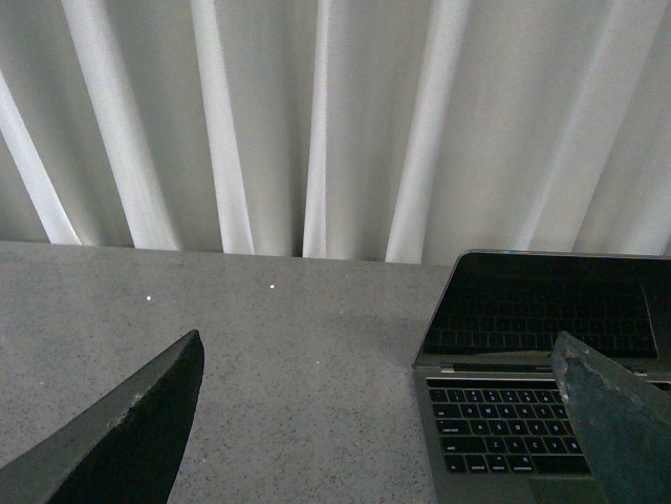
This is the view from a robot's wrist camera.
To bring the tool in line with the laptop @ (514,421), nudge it right.
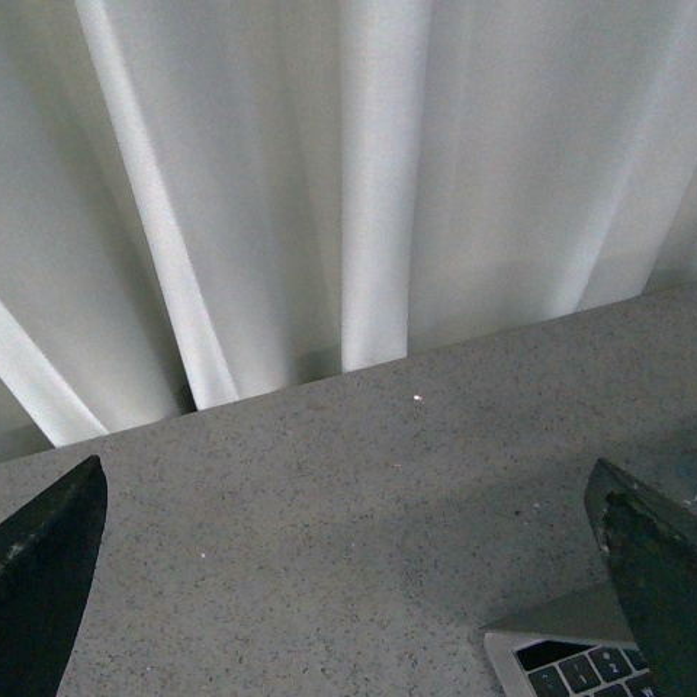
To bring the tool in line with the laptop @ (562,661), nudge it right.
